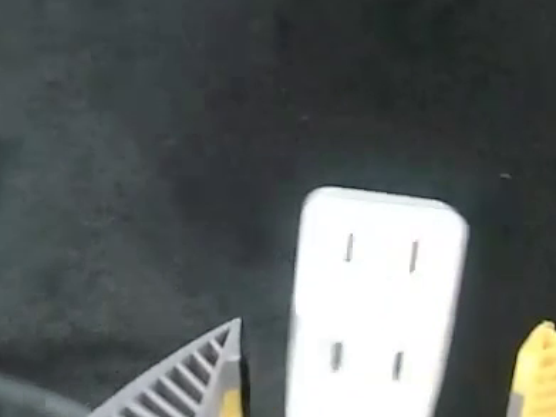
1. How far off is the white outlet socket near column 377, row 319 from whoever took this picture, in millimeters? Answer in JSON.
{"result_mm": 133}
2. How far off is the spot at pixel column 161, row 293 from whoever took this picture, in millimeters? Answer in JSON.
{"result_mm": 147}
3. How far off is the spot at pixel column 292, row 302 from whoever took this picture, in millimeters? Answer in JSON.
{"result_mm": 146}
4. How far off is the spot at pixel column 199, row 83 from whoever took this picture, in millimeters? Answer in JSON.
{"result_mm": 142}
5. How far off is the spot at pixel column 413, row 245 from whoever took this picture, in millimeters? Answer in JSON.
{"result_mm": 131}
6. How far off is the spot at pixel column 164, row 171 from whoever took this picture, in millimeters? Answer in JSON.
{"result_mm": 144}
